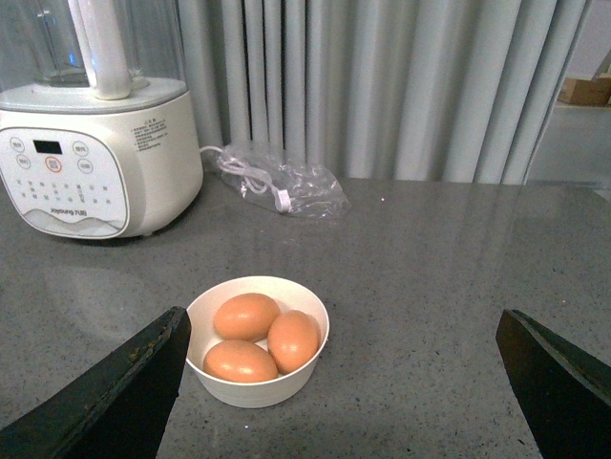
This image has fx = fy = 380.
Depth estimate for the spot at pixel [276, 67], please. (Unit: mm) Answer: 605 millimeters
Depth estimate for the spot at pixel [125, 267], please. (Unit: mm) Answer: 443 millimeters
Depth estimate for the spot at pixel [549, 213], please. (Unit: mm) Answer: 580 millimeters
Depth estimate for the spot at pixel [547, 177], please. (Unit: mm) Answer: 690 millimeters
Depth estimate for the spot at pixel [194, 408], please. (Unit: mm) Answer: 288 millimeters
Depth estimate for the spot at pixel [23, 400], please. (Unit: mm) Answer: 293 millimeters
